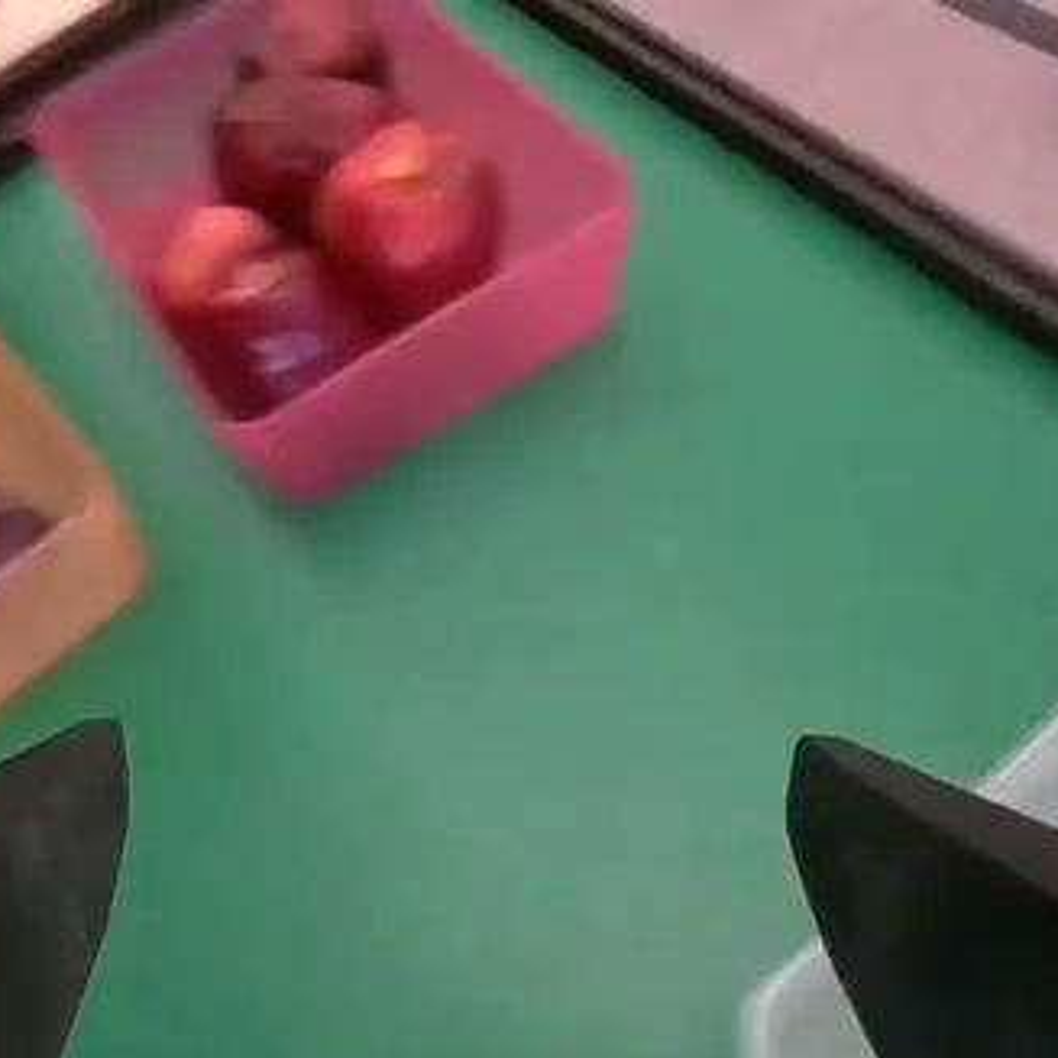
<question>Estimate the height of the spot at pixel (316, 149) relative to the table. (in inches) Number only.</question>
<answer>2.8</answer>
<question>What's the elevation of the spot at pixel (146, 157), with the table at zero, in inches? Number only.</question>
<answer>0.7</answer>
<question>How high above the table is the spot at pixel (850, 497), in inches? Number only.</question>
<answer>0.0</answer>
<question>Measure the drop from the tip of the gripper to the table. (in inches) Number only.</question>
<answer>9.8</answer>
